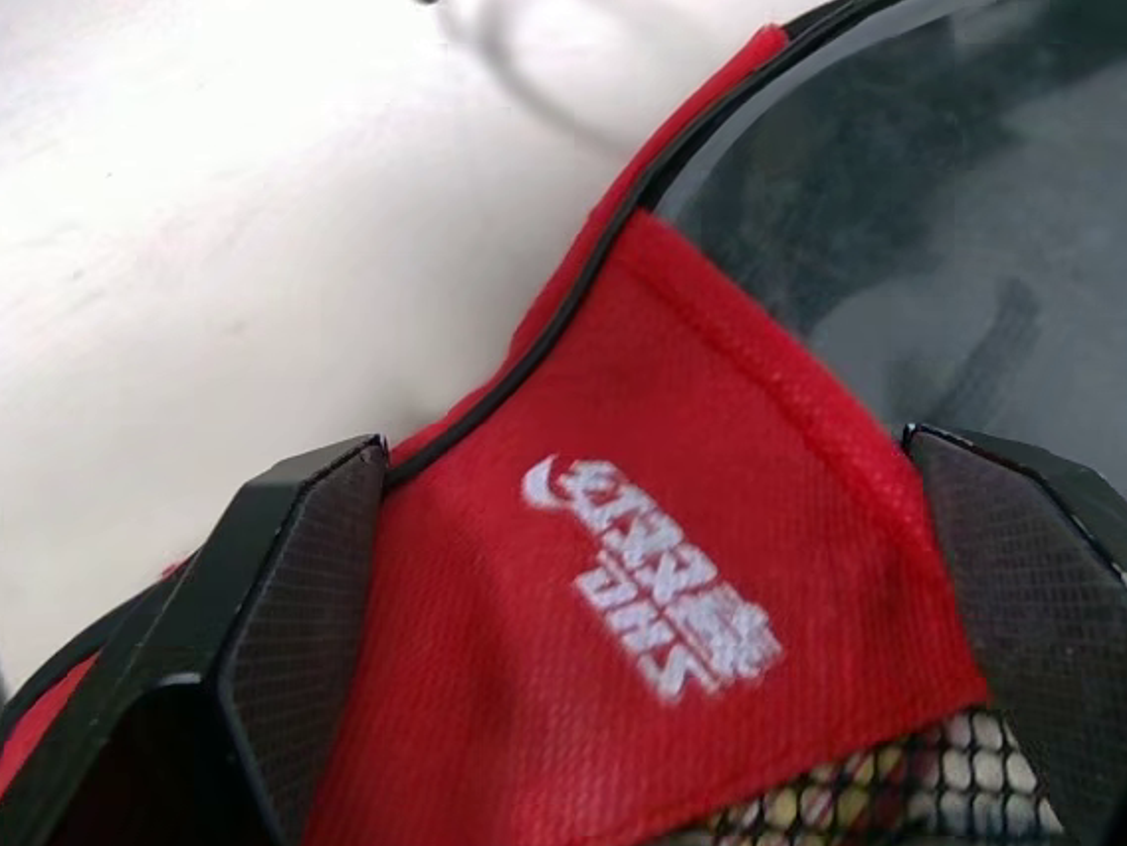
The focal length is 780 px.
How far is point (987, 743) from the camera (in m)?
0.082
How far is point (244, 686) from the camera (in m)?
0.061
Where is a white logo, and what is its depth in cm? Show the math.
Pixel: (686, 629)
Edges: (529, 471), (738, 679)
Apparent size = √((738 - 529)² + (679 - 471)²) = 295 px
True size ≈ 3.4 cm
Distance from the camera = focal length × true size / apparent size = 780 × 3.4 / 295 = 9.0 cm
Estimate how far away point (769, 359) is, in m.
0.101
